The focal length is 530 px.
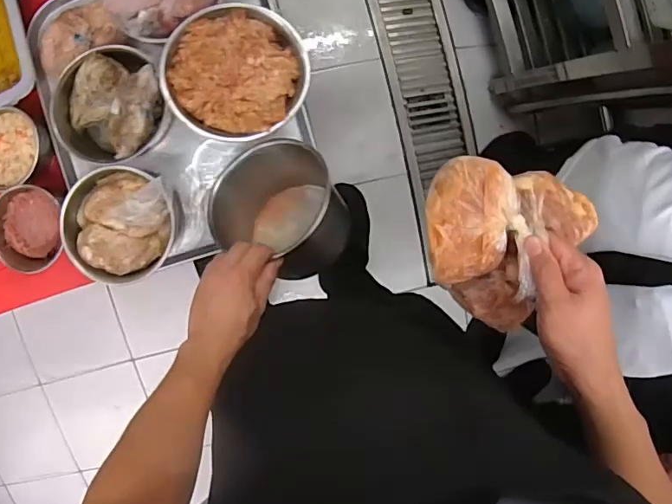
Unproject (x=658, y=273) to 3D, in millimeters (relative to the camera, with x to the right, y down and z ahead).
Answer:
(348, 11, 497)

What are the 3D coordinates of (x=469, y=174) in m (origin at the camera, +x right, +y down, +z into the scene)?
(0.114, -0.068, 0.444)

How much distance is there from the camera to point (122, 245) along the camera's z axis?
65.7cm

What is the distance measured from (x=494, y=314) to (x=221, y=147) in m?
0.464

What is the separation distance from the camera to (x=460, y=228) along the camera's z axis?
435 mm

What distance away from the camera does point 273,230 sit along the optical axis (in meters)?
0.732

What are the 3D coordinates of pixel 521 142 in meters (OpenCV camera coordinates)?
(0.467, -0.285, 1.270)

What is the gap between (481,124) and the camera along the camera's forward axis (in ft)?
4.455

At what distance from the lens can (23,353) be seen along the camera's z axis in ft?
4.263

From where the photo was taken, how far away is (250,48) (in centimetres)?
59.7

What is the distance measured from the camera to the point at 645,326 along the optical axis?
1.723 feet

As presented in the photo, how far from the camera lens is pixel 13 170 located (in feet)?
2.125

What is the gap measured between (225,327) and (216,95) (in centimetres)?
27.0

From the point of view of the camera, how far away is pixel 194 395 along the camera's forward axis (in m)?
0.480
